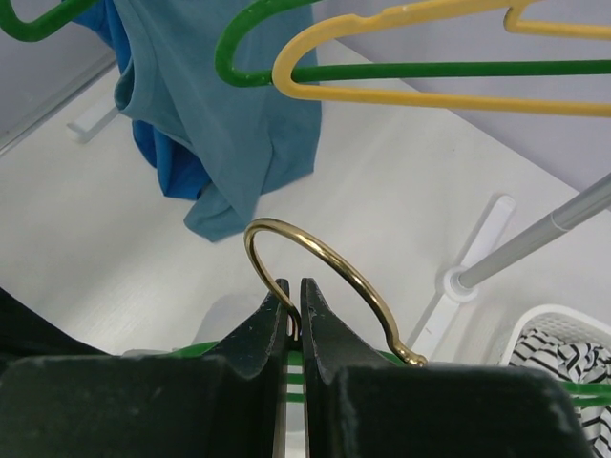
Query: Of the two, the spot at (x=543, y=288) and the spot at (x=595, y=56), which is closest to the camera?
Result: It's the spot at (x=595, y=56).
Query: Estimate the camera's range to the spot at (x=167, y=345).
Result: Estimated at 20.1 inches.
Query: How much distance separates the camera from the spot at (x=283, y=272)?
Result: It's roughly 22.1 inches from the lens.
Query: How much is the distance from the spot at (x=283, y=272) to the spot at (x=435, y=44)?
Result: About 18.2 inches.
